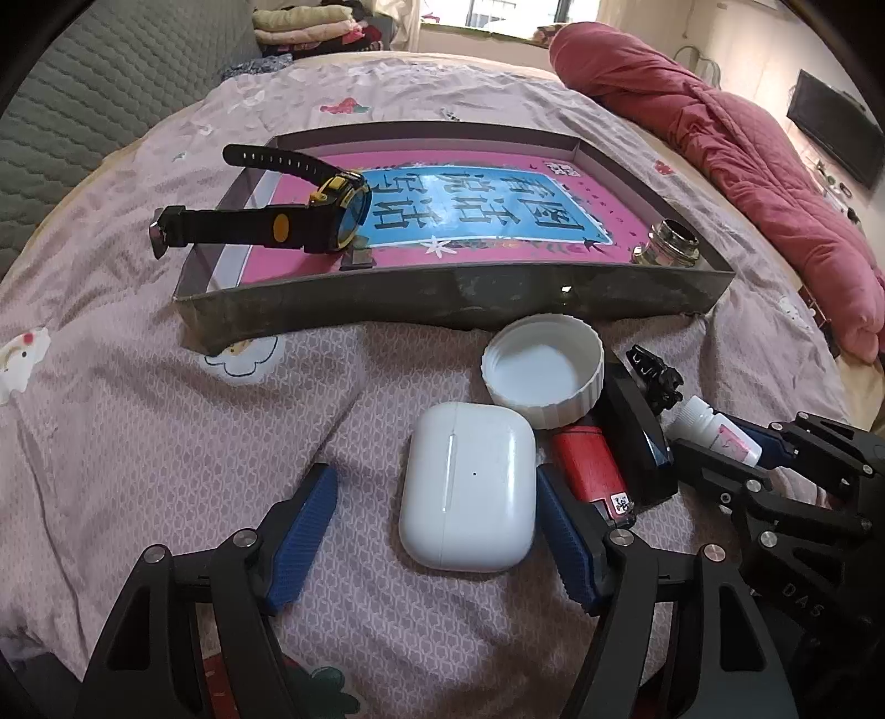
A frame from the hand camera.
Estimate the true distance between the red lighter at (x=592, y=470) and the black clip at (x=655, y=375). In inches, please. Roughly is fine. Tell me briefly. Looks like 3 inches.
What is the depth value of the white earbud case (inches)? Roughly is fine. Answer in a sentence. The camera is 4 inches from the white earbud case.
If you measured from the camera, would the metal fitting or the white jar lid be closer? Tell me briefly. The white jar lid, by the look of it.
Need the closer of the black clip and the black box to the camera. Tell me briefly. The black box.
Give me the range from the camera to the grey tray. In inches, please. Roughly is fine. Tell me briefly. Maybe 5 inches.
